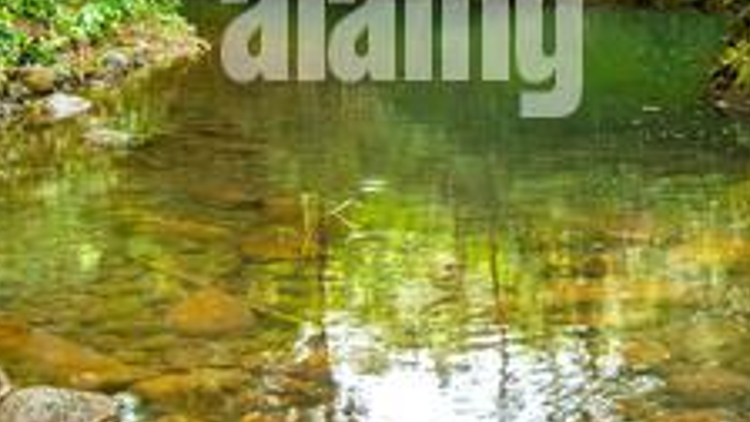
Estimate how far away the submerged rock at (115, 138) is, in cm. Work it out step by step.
Endpoints: (84, 133), (137, 143)
True size ≈ 36.4 cm
Apparent size = √((137 − 84)² + (143 − 133)²) = 54 px
Focal length ≈ 1200 px
Depth = focal length × true size ÷ apparent size = 1200 × 36.4 ÷ 54 = 808.9 cm
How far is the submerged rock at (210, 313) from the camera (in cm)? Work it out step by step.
Endpoints: (166, 316), (255, 316)
True size ≈ 34.6 cm
Apparent size = 255 − 166 = 89 px
Depth = focal length × true size ÷ apparent size = 1200 × 34.6 ÷ 89 = 466.5 cm
